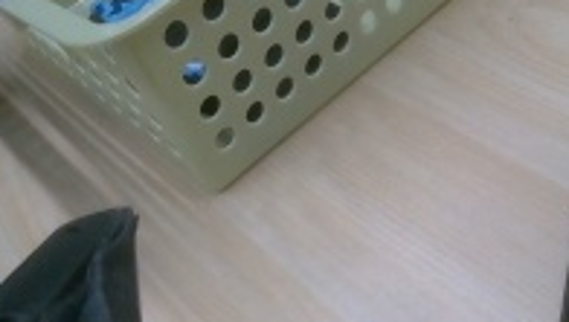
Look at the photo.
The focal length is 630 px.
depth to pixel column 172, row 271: 22.4 centimetres
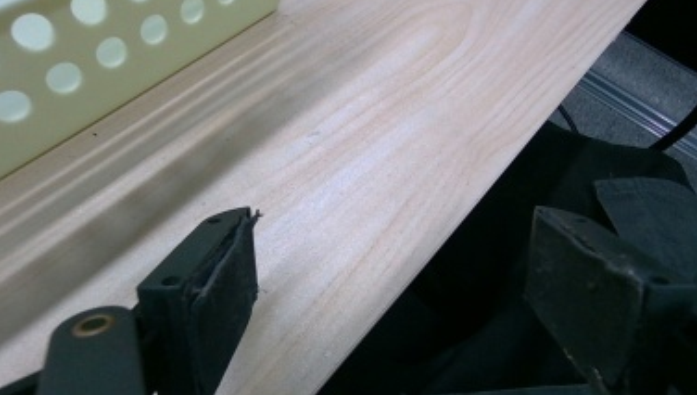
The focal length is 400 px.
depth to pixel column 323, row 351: 11.0 centimetres
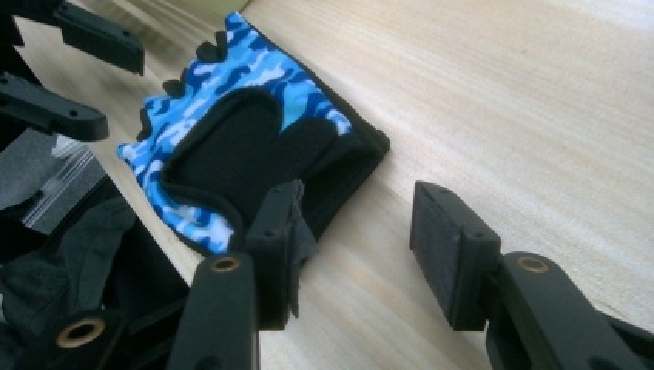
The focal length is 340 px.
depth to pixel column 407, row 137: 13.9 centimetres
